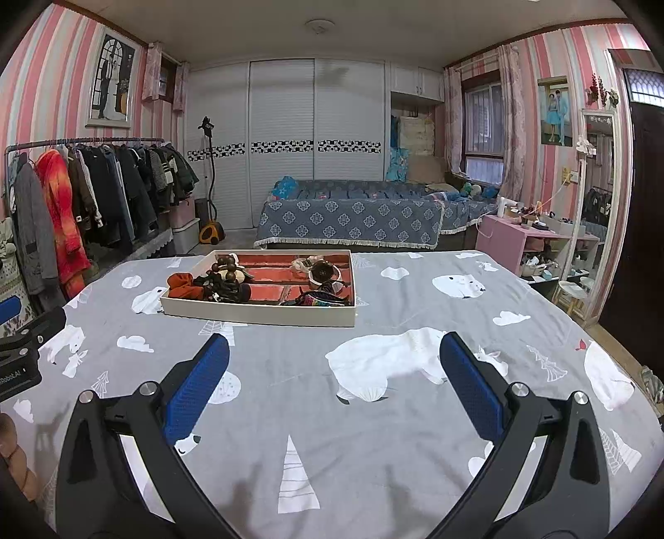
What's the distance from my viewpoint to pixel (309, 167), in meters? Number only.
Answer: 3.43
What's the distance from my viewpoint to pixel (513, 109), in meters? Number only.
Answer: 1.71
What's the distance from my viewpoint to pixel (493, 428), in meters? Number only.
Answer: 0.05
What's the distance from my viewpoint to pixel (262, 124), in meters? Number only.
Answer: 3.11
